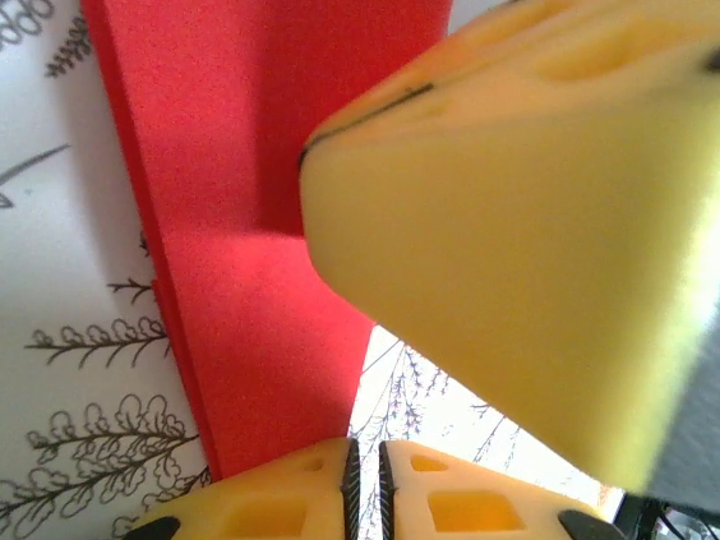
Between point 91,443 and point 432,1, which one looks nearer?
point 91,443

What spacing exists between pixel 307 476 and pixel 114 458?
27 mm

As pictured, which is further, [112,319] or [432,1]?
[432,1]

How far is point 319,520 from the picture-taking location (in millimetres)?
62

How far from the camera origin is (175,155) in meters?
0.06

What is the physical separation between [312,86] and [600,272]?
0.176 ft

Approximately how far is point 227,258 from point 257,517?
3.7 cm

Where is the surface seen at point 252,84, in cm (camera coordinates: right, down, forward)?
(-1.4, -2.4, 6.6)

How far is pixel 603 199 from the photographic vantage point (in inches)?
1.24

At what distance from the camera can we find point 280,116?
0.231 ft

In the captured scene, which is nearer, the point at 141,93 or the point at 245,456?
the point at 141,93

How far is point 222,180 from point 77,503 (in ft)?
0.15

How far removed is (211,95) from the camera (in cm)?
6.2

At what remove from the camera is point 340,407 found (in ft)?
0.30

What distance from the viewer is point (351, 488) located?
0.235ft

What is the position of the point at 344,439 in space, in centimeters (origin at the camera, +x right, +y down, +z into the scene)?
(-0.3, 3.0, 8.7)

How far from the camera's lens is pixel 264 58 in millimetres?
67

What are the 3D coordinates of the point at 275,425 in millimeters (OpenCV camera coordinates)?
(-14, 26, 81)

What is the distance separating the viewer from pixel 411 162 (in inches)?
1.61

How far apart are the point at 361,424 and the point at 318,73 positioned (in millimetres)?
67
